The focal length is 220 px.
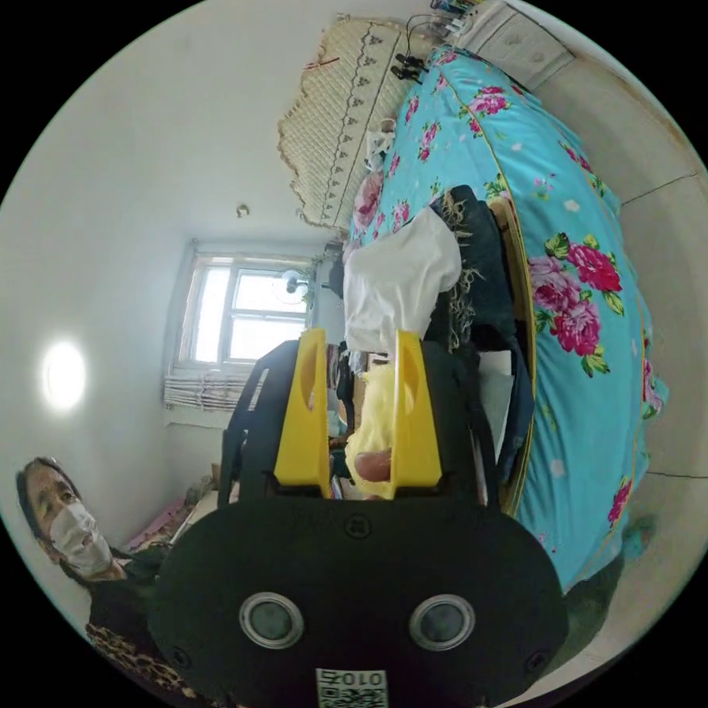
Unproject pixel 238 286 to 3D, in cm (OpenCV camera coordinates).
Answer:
(-191.1, -111.2, 337.3)

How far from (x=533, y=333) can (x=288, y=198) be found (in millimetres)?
2974

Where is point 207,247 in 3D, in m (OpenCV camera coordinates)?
(-2.492, -1.803, 3.111)

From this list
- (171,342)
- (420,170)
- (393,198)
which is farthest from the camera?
(171,342)

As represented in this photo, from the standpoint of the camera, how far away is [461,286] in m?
0.39

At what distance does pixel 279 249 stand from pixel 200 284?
1468mm

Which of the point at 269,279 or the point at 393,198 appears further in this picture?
the point at 269,279

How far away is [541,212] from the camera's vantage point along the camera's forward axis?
1.201ft

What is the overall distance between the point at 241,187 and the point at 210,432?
346.6 centimetres

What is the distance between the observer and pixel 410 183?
3.423 ft

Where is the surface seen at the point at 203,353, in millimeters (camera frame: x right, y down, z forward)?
(-2422, -29, 3161)

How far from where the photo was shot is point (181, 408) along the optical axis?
2.82 m

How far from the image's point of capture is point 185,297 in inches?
117.71

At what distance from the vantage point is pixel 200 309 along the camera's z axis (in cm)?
318.1

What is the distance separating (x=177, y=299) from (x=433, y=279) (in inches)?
154.11

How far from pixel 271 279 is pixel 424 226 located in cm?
354.4

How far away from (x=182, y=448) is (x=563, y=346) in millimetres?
4376

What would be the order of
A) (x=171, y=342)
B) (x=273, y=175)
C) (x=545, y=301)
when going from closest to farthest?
(x=545, y=301), (x=273, y=175), (x=171, y=342)

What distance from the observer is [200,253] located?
120.82 inches

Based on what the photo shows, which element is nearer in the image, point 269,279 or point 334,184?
point 334,184

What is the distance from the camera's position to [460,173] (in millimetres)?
634

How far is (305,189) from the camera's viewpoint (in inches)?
83.49
